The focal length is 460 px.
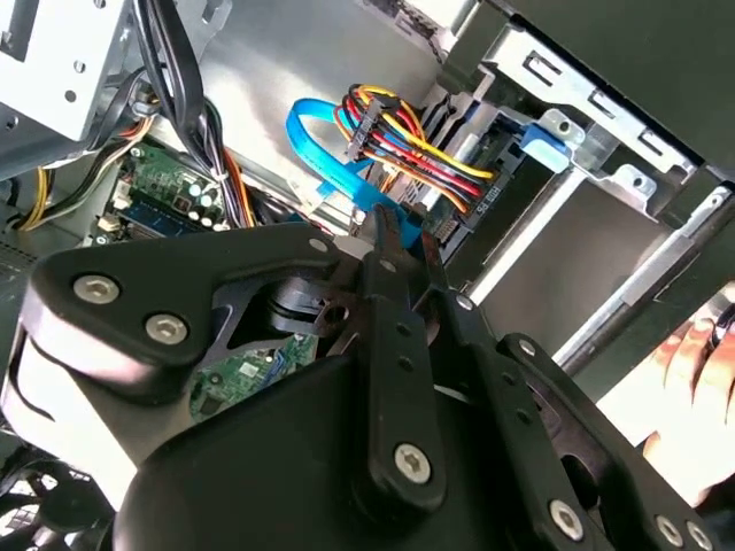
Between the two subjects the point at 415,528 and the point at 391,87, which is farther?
the point at 391,87

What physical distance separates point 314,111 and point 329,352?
0.108 m

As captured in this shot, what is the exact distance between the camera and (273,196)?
0.887 ft

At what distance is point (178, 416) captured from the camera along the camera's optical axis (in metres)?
0.071

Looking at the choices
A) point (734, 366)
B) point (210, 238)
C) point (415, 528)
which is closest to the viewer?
point (415, 528)

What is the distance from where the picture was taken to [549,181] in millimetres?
169

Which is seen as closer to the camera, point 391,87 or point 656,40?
point 656,40

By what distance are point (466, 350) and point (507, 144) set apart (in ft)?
0.291

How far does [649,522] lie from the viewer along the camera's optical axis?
3.12 inches

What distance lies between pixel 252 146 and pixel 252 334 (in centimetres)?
23.4

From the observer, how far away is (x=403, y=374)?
0.268 ft

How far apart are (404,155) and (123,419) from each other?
122mm

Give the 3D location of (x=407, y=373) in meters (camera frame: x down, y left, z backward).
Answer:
(0.018, -0.007, -0.082)

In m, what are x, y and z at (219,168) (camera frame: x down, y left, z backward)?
(-0.055, 0.077, -0.239)

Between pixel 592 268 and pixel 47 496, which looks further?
pixel 47 496

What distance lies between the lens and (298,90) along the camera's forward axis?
0.968ft

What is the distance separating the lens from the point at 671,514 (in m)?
0.084

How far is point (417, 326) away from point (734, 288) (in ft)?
1.222

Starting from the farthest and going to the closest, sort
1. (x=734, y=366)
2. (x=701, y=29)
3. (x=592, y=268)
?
(x=734, y=366) > (x=592, y=268) > (x=701, y=29)

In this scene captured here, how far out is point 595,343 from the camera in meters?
0.177

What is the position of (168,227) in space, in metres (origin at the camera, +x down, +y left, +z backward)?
(-0.029, 0.129, -0.297)

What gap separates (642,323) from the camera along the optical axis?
0.169 m

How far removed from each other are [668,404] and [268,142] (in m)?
0.394
